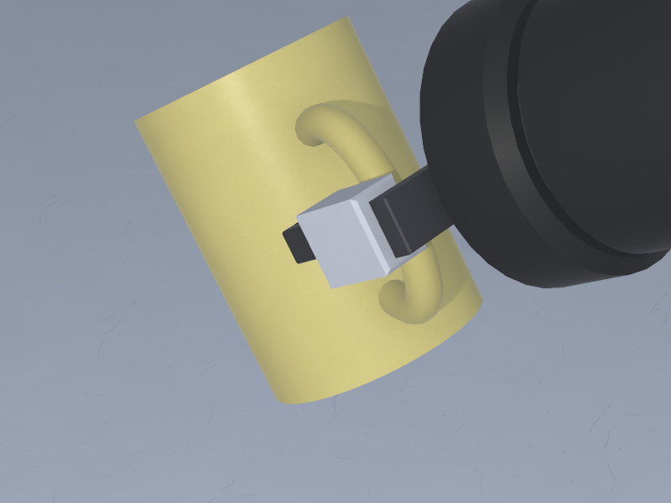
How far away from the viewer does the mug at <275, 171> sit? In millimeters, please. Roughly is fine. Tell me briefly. From the lens, the mug at <275, 171> is about 357 mm away.
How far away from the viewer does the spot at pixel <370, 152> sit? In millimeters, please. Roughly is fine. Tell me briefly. From the lens, the spot at pixel <370, 152> is about 328 mm away.
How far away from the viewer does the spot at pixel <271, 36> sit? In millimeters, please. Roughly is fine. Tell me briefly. From the lens, the spot at pixel <271, 36> is about 1612 mm away.
